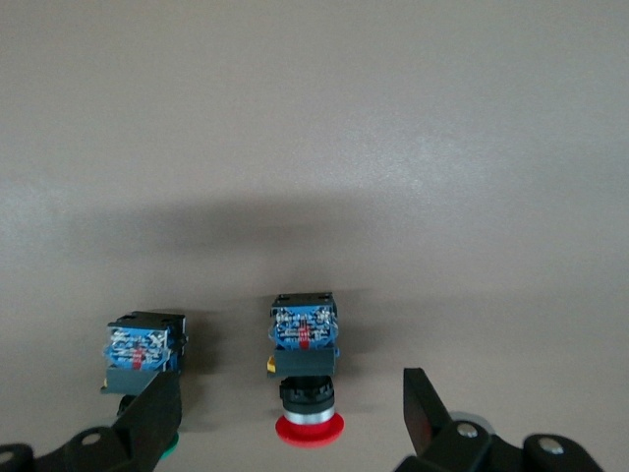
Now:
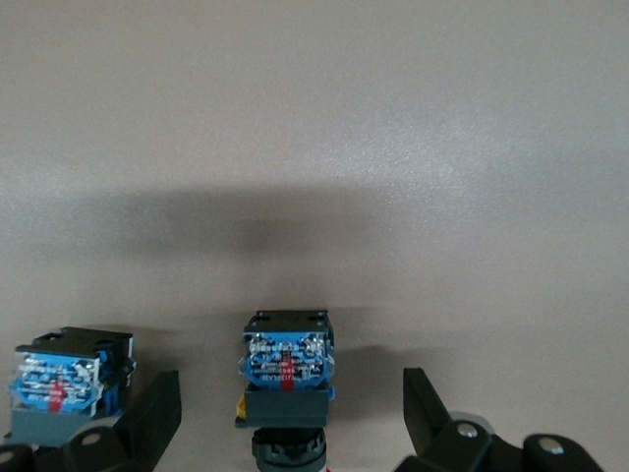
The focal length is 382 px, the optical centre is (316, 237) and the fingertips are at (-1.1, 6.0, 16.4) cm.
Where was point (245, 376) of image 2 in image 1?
[273, 339]
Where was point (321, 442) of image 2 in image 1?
[330, 387]
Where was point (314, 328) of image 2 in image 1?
[323, 303]
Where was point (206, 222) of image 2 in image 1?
[237, 229]
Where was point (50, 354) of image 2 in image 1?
[132, 328]
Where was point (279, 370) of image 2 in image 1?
[298, 334]
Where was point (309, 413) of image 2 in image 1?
[320, 365]
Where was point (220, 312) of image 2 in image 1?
[251, 295]
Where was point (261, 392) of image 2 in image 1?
[286, 351]
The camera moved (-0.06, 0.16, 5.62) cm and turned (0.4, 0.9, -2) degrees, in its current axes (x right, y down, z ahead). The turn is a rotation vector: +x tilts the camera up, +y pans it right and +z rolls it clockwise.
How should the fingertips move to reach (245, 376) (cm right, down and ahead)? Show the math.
Match in image 1: (273, 339)
Lens distortion: small
Corrected for the turn = (273, 339) rotated by (-0.4, -0.9, 2) degrees = (263, 340)
Shift in y = 340 - 376 = -36 px
Pixels from centre = 340 - 237 = 103 px
Depth = (focal length · move down - pixels from centre · move ahead) / shift = (382 · 0.16 - 103 · 5.62) / (-36) = (61.12 - 578.86) / (-36) = -517.74 / (-36) = 14.4 cm
Right of the camera = (x - centre x) · depth / focal length = (245 - 316) · 14.4 / 382 = -2.7 cm
Down from the camera = (y - centre y) · depth / focal length = (376 - 237) · 14.4 / 382 = 5.2 cm
Offset = (right, down, depth) - fingertips = (-2.7, 5.2, 14.4) - (-1.1, 6.0, 16.4) = (-1.6, -0.8, -2.0) cm
Would closing now pinch that exact spot? yes
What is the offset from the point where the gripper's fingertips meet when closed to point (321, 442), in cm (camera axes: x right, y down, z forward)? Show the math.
Match in image 1: (330, 387)
Lens distortion: small
Corrected for the turn = (330, 387) rotated by (-0.4, -0.9, 2) degrees = (319, 390)
Shift in y = 390 - 442 = -52 px
Pixels from centre = 390 - 237 = 153 px
Depth = (focal length · move down - pixels from centre · move ahead) / shift = (382 · 0.16 - 153 · 5.62) / (-52) = (61.12 - 859.86) / (-52) = -798.74 / (-52) = 15.4 cm
Right of the camera = (x - centre x) · depth / focal length = (321 - 316) · 15.4 / 382 = 0.2 cm
Down from the camera = (y - centre y) · depth / focal length = (442 - 237) · 15.4 / 382 = 8.3 cm
Offset = (right, down, depth) - fingertips = (0.2, 8.3, 15.4) - (-1.1, 6.0, 16.4) = (1.3, 2.3, -1.0) cm
Would closing now pinch that exact spot? no
